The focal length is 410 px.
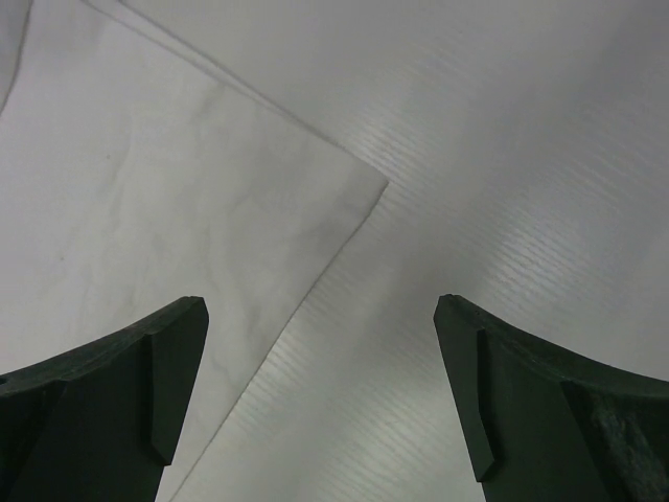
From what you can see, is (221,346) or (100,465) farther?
(221,346)

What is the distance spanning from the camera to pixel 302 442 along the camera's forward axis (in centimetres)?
21.3

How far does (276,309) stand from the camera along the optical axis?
0.211 metres

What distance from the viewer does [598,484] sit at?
63 millimetres

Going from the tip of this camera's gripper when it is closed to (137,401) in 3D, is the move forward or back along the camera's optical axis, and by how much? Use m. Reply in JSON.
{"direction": "back", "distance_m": 0.051}

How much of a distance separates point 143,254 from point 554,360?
0.205 metres

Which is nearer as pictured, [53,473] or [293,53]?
[53,473]

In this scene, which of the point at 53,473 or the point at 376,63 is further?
the point at 376,63

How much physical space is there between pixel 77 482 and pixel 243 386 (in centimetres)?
14.3

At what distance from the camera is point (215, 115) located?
211mm

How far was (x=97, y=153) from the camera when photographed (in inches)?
8.82

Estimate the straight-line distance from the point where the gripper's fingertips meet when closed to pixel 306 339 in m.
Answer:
0.066

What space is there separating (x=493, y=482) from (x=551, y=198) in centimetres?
13.2

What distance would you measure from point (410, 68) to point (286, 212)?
0.299ft

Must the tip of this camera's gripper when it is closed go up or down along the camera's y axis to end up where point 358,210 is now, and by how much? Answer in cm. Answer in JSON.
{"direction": "up", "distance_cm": 4.0}

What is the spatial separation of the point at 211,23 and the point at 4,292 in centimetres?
19.6

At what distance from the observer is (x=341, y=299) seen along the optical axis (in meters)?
0.205

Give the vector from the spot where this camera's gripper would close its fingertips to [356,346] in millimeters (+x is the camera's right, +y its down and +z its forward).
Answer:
(16, 27, 56)

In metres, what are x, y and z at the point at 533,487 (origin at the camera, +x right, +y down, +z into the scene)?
(0.038, 0.046, 0.080)

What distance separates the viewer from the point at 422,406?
0.659ft

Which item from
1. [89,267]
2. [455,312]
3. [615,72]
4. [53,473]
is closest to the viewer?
[53,473]

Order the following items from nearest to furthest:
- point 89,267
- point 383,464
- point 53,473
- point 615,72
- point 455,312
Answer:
1. point 53,473
2. point 455,312
3. point 615,72
4. point 383,464
5. point 89,267

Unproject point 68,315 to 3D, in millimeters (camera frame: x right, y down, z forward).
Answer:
(-154, 36, 233)

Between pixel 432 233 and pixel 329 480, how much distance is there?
0.137 m

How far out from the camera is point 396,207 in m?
0.198

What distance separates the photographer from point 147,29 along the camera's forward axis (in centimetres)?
21.5

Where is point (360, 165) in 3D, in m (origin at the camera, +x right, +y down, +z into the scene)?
(0.011, -0.042, 0.200)
